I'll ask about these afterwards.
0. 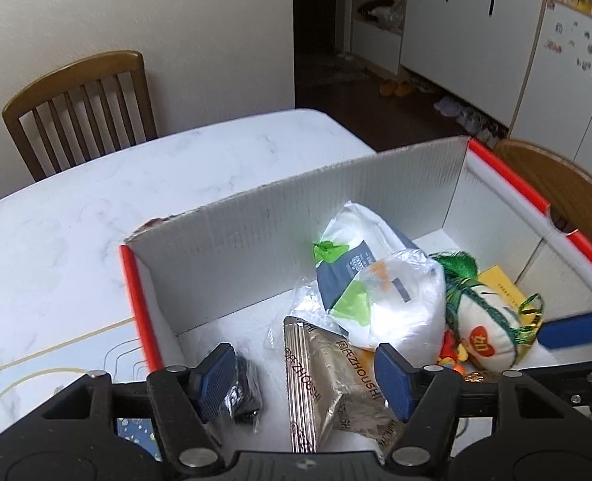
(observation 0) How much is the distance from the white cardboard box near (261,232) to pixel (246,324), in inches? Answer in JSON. {"value_in": 3.1}
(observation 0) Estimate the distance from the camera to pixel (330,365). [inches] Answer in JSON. {"value_in": 8.0}
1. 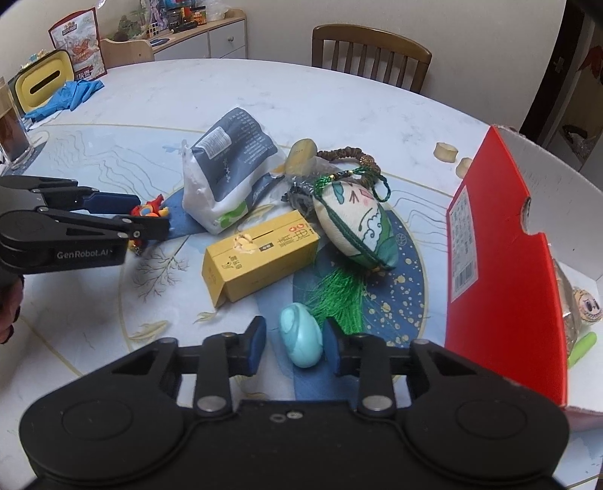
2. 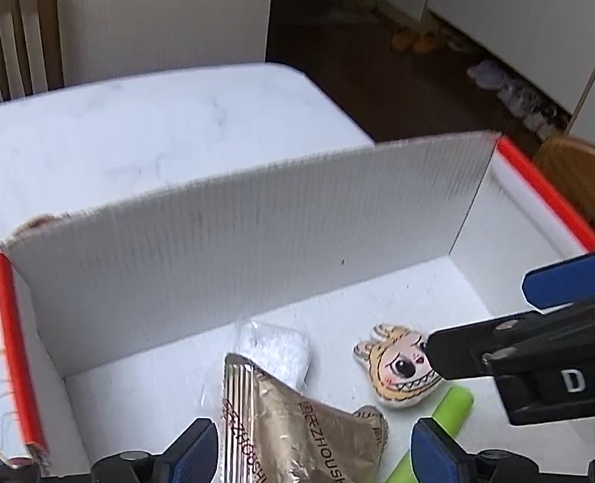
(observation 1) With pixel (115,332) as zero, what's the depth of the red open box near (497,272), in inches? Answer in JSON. {"value_in": -1.2}
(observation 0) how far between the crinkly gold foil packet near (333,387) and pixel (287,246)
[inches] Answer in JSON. {"value_in": 4.3}
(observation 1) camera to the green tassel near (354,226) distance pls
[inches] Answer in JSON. {"value_in": 6.3}
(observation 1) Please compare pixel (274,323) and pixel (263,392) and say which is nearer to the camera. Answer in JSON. {"value": "pixel (263,392)"}
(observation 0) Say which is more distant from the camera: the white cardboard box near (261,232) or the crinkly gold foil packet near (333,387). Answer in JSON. {"value": "white cardboard box"}
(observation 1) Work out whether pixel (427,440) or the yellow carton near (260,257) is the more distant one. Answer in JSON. {"value": "yellow carton near (260,257)"}
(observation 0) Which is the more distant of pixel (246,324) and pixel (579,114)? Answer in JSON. {"value": "pixel (579,114)"}
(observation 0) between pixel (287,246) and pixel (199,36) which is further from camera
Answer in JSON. {"value": "pixel (199,36)"}
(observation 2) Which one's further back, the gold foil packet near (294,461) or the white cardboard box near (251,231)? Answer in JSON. {"value": "white cardboard box"}
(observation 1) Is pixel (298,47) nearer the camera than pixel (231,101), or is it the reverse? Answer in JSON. {"value": "pixel (231,101)"}
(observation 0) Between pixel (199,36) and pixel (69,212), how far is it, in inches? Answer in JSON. {"value_in": 32.9}
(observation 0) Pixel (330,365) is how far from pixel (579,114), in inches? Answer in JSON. {"value_in": 69.2}
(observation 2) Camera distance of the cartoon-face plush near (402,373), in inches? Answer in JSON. {"value_in": 10.2}
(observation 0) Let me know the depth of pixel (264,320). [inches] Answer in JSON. {"value_in": 10.9}
